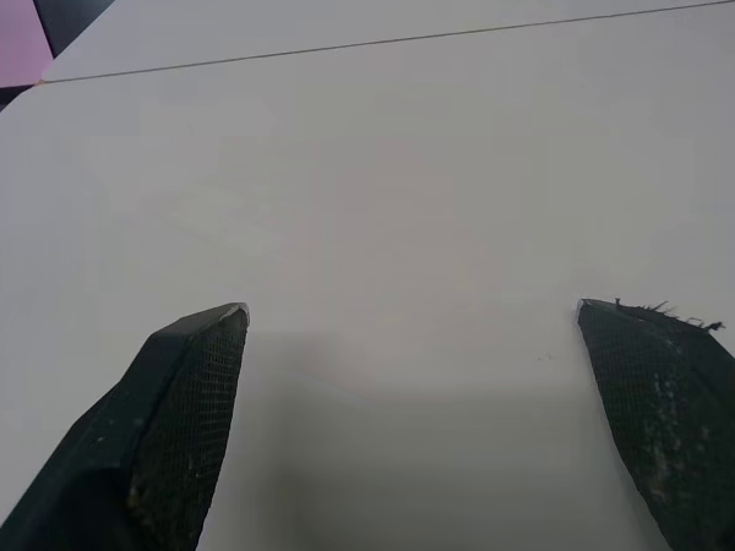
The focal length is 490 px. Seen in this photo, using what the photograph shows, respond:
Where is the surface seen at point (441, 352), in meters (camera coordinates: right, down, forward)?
(0.016, 0.017, 0.105)

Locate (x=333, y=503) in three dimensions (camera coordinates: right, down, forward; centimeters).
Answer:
(-0.6, 4.0, 8.4)

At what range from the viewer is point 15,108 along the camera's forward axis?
0.240m

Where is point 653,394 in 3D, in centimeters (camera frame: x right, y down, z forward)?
(4.4, 1.8, 7.3)

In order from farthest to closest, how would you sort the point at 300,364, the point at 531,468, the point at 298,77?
the point at 298,77 → the point at 300,364 → the point at 531,468

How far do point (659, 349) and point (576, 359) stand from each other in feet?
0.094

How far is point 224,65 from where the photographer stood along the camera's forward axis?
22.8 cm

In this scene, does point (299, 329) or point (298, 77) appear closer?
point (299, 329)

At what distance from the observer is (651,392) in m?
0.073

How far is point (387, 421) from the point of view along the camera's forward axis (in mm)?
96

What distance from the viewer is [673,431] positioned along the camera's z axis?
6.8cm

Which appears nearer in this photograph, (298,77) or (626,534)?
(626,534)

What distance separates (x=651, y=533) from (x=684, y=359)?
1.18 inches

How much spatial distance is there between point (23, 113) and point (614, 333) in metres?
0.273

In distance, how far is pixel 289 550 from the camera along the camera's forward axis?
0.257ft

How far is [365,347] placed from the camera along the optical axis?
10.9cm

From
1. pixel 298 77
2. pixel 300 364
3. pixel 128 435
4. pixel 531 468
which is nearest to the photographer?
pixel 128 435

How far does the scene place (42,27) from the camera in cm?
54.2

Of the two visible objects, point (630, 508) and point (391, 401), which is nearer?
point (630, 508)

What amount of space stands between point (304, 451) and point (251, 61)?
192mm

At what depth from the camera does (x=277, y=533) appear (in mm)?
80

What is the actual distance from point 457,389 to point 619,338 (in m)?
0.033

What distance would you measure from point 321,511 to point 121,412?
39 mm
